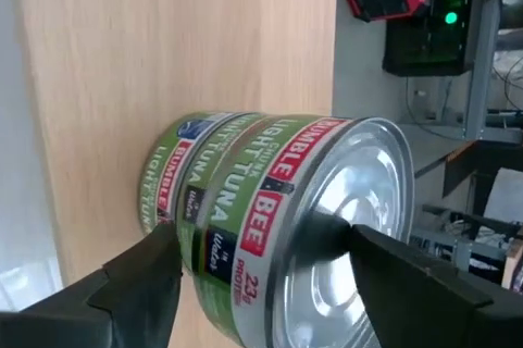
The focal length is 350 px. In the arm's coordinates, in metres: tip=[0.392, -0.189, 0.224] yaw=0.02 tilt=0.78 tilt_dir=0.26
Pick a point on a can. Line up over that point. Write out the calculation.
Can: at (301, 165)
Where the gripper would land: (270, 238)
Error right in the image ≈ 0.003 m
Error up in the image ≈ 0.023 m
Image right, in the arm's axes = (cos(yaw), sin(yaw)) = (cos(0.02), sin(0.02)) = (1.000, 0.020)
Image up, in the arm's axes = (-sin(yaw), cos(yaw)) = (-0.020, 1.000)
Move = error right × image right + error up × image up = 0.003 × (1.000, 0.020) + 0.023 × (-0.020, 1.000) = (0.003, 0.023) m
Goal = tip + move = (0.392, -0.189) + (0.003, 0.023) = (0.395, -0.166) m
Length of the move = √(0.003² + 0.023²) = 0.023 m
Lined up before the move (within 0.02 m)? 0.023 ≥ 0.02, so no
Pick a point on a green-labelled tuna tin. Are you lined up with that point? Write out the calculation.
Green-labelled tuna tin: at (190, 128)
Where the gripper would land: (270, 238)
Error right in the image ≈ 0.013 m (measured in the arm's xy plane; from this camera angle, the point appears left of the landing spot)
Error up in the image ≈ 0.031 m
Image right, in the arm's axes = (cos(yaw), sin(yaw)) = (cos(0.02), sin(0.02)) = (1.000, 0.020)
Image up, in the arm's axes = (-sin(yaw), cos(yaw)) = (-0.020, 1.000)
Move = error right × image right + error up × image up = 0.013 × (1.000, 0.020) + 0.031 × (-0.020, 1.000) = (0.012, 0.031) m
Goal = tip + move = (0.392, -0.189) + (0.012, 0.031) = (0.404, -0.158) m
Length of the move = √(0.012² + 0.031²) = 0.033 m
Lined up (within 0.02 m)? 0.033 ≥ 0.02, so no
